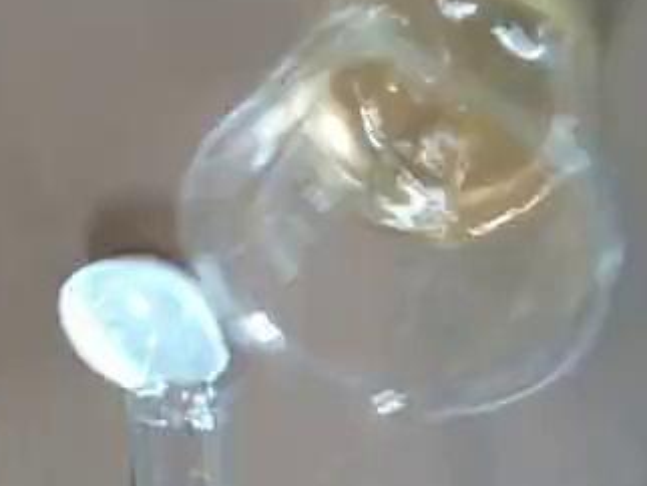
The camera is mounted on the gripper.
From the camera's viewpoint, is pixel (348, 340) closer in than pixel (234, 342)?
Yes
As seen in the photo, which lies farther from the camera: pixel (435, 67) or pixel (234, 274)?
pixel (234, 274)
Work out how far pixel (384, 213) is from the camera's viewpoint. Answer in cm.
20.6
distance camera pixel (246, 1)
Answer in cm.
22.7
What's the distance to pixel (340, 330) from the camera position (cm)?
17.5
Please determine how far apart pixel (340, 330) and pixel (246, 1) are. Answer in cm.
10.5
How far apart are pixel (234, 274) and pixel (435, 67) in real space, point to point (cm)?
6.0
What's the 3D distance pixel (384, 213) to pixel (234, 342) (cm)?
12.8
